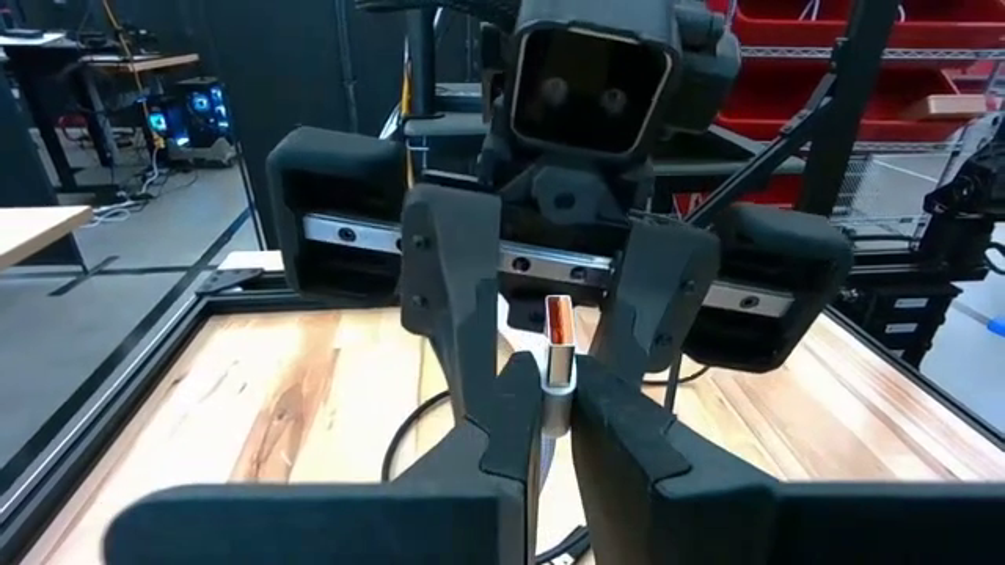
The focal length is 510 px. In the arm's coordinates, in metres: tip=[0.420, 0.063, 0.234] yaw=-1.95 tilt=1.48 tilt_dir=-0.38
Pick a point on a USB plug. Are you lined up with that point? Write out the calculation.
USB plug: pixel (558, 336)
Where the gripper would land if lowered vertically: (553, 376)
Offset right in the picture ≈ 0.000 m
Offset up in the picture ≈ -0.004 m
Picture right, in the arm's axes = (cos(yaw), sin(yaw)) = (cos(-1.95), sin(-1.95)) = (-0.370, -0.929)
Picture up, in the arm's axes = (-sin(yaw), cos(yaw)) = (0.929, -0.370)
Move = offset right × picture right + offset up × picture up = 0.000 × (-0.370, -0.929) + (-0.004) × (0.929, -0.370) = (-0.004, 0.001) m
Target = tip + move = (0.420, 0.063) + (-0.004, 0.001) = (0.416, 0.064) m
Length of the move = √((-0.004)² + 0.001²) = 0.004 m
Lined up (within 0.02 m)? 0.004 < 0.02, so yes
